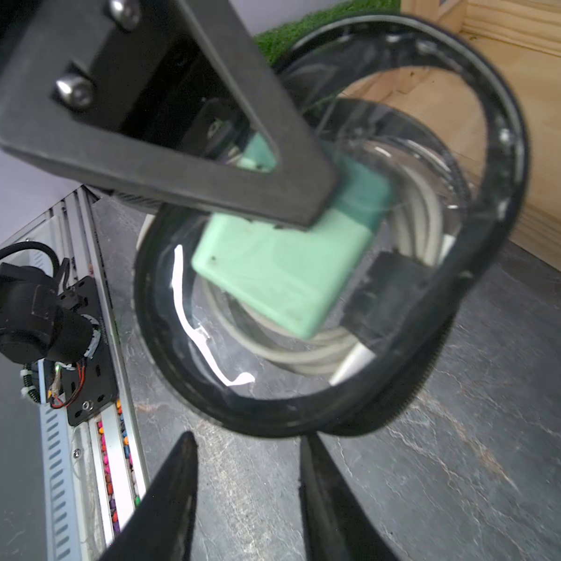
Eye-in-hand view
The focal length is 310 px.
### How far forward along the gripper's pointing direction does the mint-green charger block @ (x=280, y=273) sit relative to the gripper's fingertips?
Estimated 12 millimetres.

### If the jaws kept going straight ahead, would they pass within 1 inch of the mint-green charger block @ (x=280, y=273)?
No.

